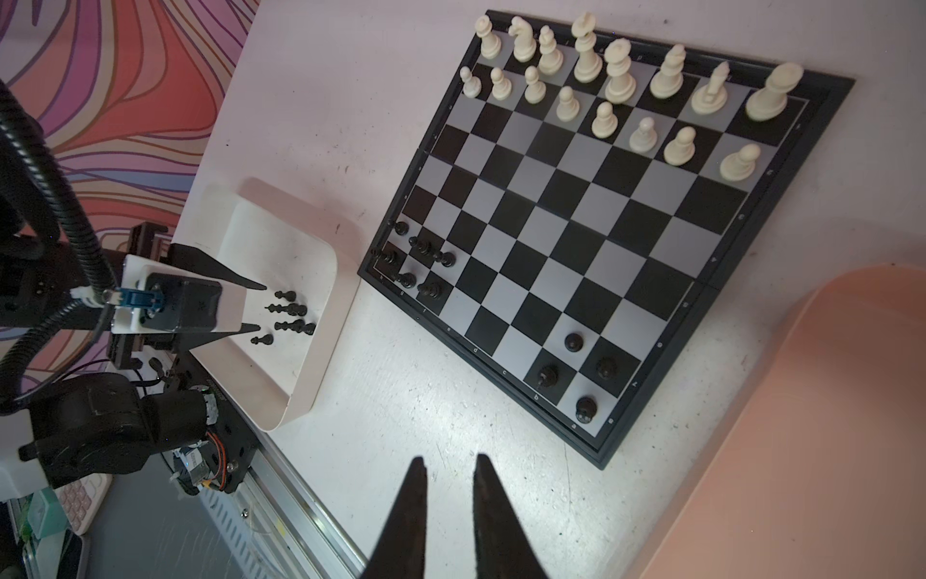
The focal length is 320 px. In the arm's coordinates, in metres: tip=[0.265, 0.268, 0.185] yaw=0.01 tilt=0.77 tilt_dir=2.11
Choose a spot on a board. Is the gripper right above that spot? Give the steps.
Board: at (423, 261)
Spot straight below the gripper: (539, 401)
Error right in the image ≈ -0.093 m
Error up in the image ≈ 0.105 m
Image right, in the arm's axes = (cos(yaw), sin(yaw)) = (cos(0.01), sin(0.01)) = (1.000, 0.010)
Image up, in the arm's axes = (-sin(yaw), cos(yaw)) = (-0.010, 1.000)
Move = error right * image right + error up * image up = -0.093 * (1.000, 0.010) + 0.105 * (-0.010, 1.000) = (-0.094, 0.104) m
Target = tip + move = (0.265, 0.268) + (-0.094, 0.104) = (0.171, 0.372) m
Length of the move = sqrt((-0.094)^2 + 0.104^2) = 0.140 m
Lined up (within 0.02 m)? 0.140 >= 0.02, so no
